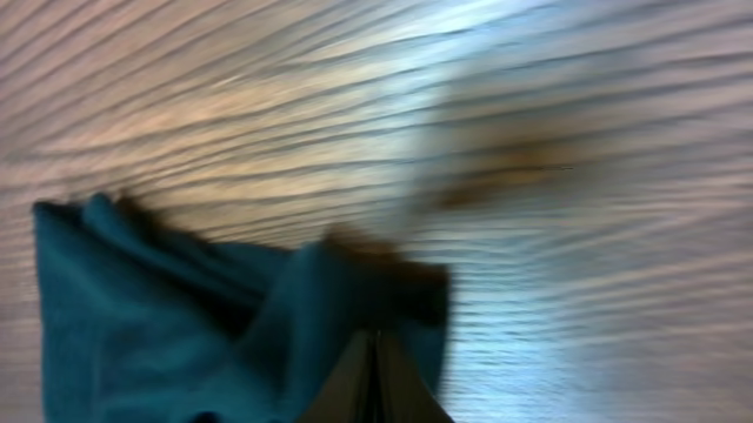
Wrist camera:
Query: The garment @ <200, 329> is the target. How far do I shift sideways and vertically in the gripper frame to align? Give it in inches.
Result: left: 2.6, down: 1.2
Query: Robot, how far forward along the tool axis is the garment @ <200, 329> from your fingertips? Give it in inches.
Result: 1.5
